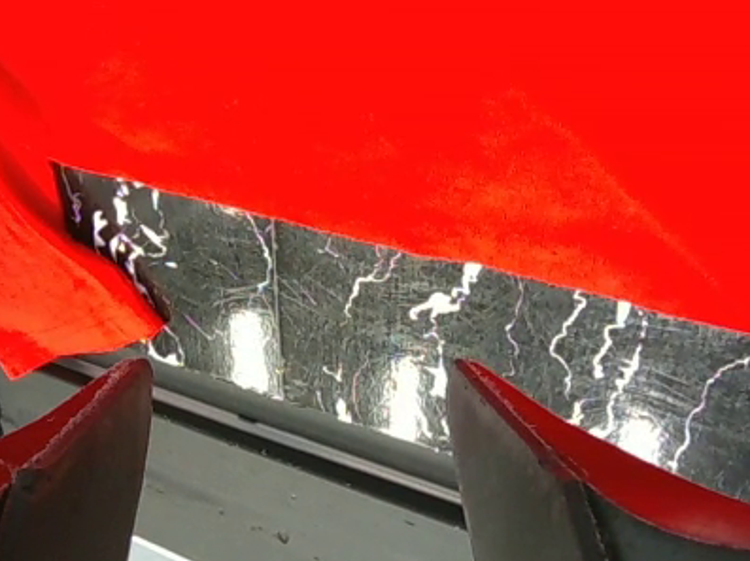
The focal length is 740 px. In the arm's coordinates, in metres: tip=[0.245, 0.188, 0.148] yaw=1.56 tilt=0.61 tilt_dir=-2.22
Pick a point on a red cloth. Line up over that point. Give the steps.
Red cloth: at (573, 53)
Spot straight below the gripper: (495, 164)
Gap right in the image ≈ 0.020 m
Gap up in the image ≈ 0.039 m
Image right, in the arm's axes = (cos(yaw), sin(yaw)) = (cos(1.56), sin(1.56)) = (0.011, 1.000)
Image up, in the arm's axes = (-sin(yaw), cos(yaw)) = (-1.000, 0.011)
Move = gap right · image right + gap up · image up = 0.020 · (0.011, 1.000) + 0.039 · (-1.000, 0.011) = (-0.039, 0.020) m
Target = tip + move = (0.245, 0.188) + (-0.039, 0.020) = (0.206, 0.208) m
Distance to move = √((-0.039)² + 0.020²) = 0.044 m
Already lined up (within 0.02 m)? 0.044 ≥ 0.02, so no
